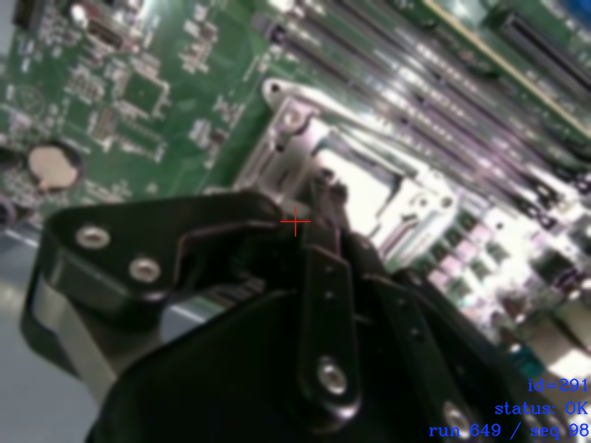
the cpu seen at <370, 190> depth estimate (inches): 6.3
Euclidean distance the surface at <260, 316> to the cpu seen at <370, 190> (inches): 3.8
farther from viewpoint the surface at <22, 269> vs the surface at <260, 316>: surface at <22, 269>
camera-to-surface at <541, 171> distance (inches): 6.3
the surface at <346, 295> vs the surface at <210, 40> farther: surface at <210, 40>
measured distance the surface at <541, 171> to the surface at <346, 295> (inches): 5.1
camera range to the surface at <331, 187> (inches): 6.1
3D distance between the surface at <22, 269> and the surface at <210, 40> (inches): 5.2
